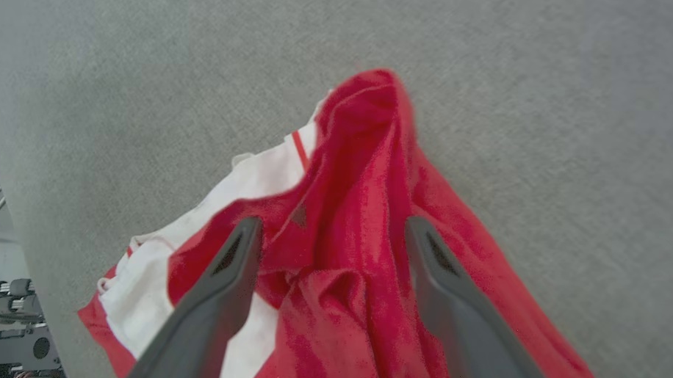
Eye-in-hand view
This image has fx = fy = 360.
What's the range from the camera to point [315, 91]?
about 20.4 centimeters
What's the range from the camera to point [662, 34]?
about 18.2 centimeters
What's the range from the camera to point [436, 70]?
about 19.4 centimeters
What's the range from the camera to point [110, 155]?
about 22.5 centimeters
